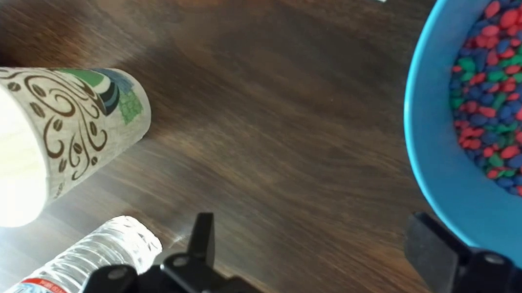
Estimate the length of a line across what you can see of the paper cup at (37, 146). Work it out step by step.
True size ≈ 8.2 cm
Opposite edges: (34, 218), (41, 68)
Apparent size = √((41 − 34)² + (218 − 68)²) = 150 px
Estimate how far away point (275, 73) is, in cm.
23.0
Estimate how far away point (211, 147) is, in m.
0.266
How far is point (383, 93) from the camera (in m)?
0.214
